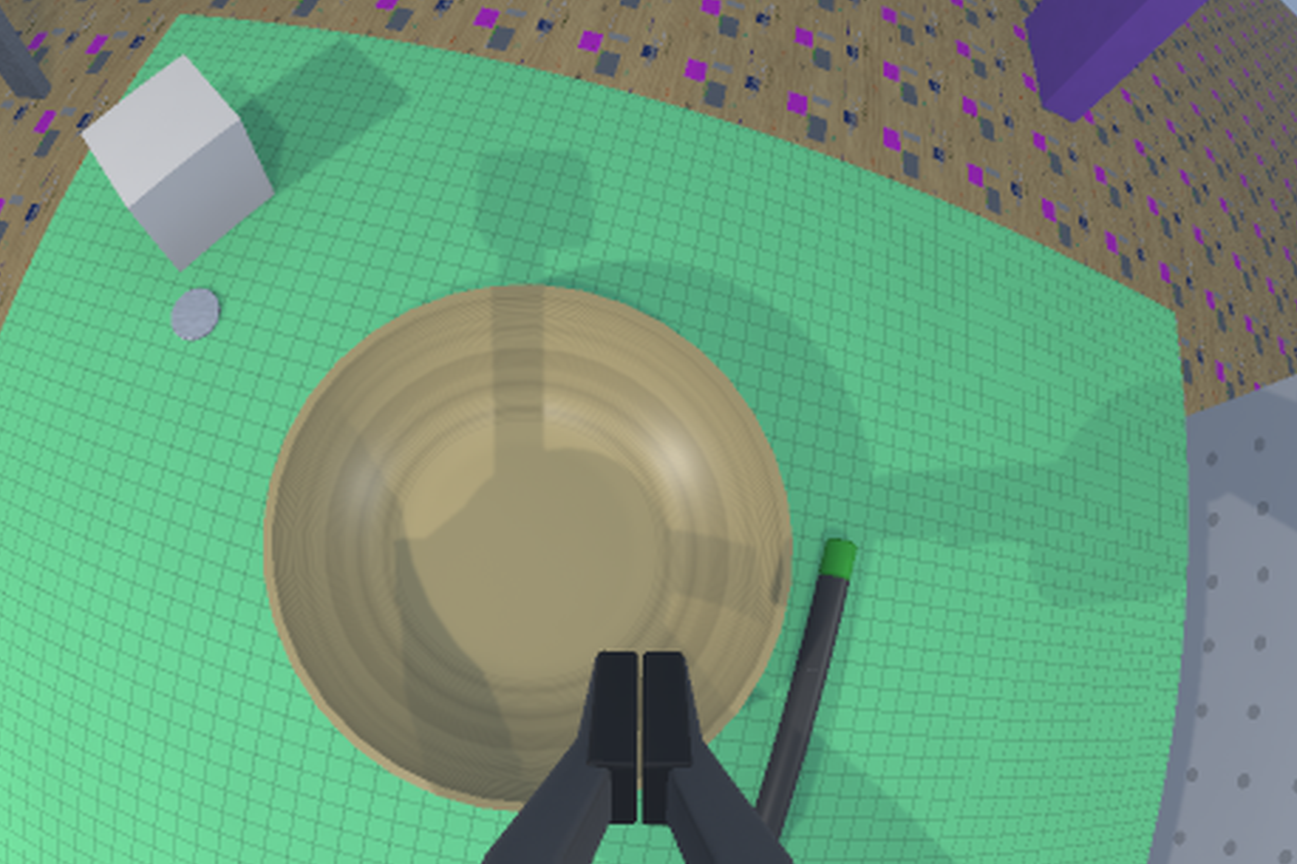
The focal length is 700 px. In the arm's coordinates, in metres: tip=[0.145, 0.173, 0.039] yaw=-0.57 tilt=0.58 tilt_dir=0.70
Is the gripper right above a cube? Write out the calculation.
Cube: at (179, 162)
Spot straight below the gripper: (597, 656)
Error right in the image ≈ -0.155 m
Error up in the image ≈ 0.150 m
Image right, in the arm's axes = (cos(yaw), sin(yaw)) = (cos(-0.57), sin(-0.57)) = (0.842, -0.540)
Image up, in the arm's axes = (-sin(yaw), cos(yaw)) = (0.540, 0.842)
Move = error right * image right + error up * image up = -0.155 * (0.842, -0.540) + 0.150 * (0.540, 0.842) = (-0.050, 0.210) m
Goal = tip + move = (0.145, 0.173) + (-0.050, 0.210) = (0.095, 0.383) m
Length of the move = sqrt((-0.050)^2 + 0.210^2) = 0.216 m
Lined up (within 0.02 m)? 0.216 >= 0.02, so no
